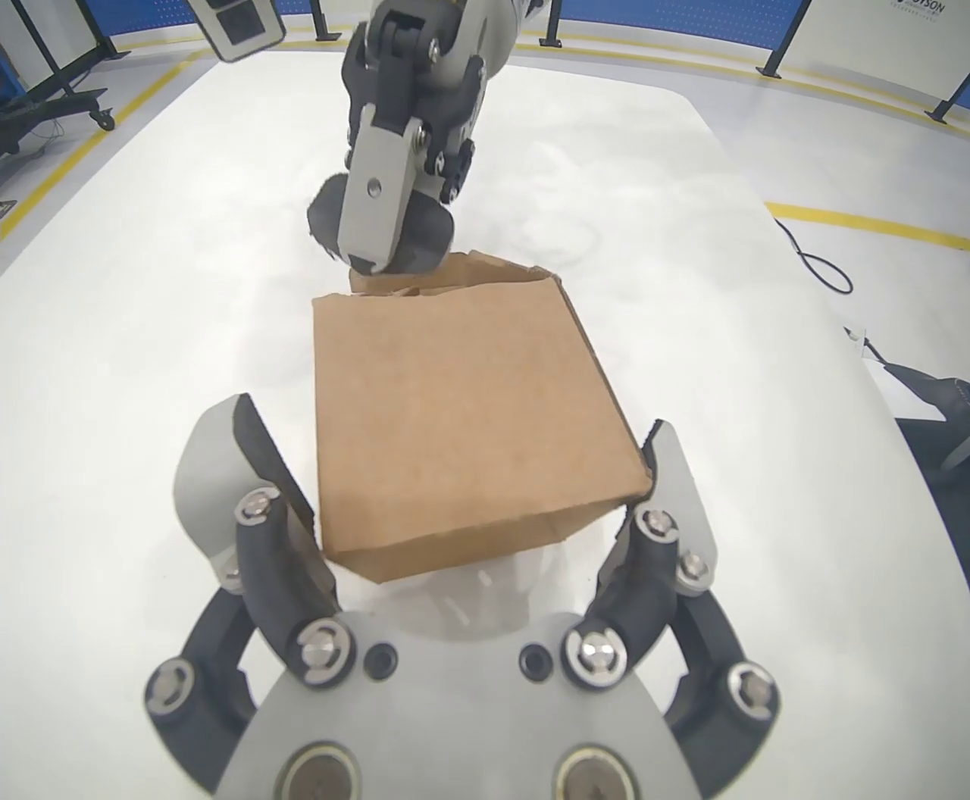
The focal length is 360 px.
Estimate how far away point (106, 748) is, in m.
0.111
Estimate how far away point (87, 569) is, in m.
0.140
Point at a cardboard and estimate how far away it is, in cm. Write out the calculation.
Pixel: (473, 432)
Opposite edges: (317, 437), (604, 376)
Apparent span = sqrt((604 - 317)^2 + (437 - 376)^2) = 293 px
Physical span: about 8.7 cm
Distance = focal length * physical span / apparent span = 360 * 8.7 / 293 = 10.7 cm
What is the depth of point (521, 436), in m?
0.103
